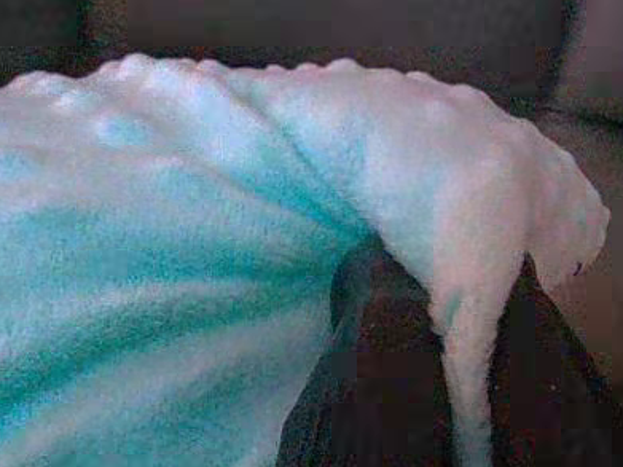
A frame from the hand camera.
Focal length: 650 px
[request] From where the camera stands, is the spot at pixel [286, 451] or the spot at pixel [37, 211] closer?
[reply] The spot at pixel [286, 451].
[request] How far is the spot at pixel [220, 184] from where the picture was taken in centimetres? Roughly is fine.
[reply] About 10 centimeters from the camera.
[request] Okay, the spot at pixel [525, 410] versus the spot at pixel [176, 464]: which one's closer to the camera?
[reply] The spot at pixel [525, 410], by the look of it.
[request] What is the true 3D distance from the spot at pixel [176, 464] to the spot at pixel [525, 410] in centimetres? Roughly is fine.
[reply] They're about 4 centimeters apart.
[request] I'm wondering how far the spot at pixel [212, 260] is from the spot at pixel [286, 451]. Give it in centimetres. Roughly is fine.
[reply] About 4 centimeters apart.
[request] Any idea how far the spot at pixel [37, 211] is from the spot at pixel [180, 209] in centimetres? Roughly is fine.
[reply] It comes to 2 centimeters.
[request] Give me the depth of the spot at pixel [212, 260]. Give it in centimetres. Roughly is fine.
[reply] Depth: 10 centimeters.
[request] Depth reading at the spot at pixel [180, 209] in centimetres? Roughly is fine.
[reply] The depth is 10 centimeters.
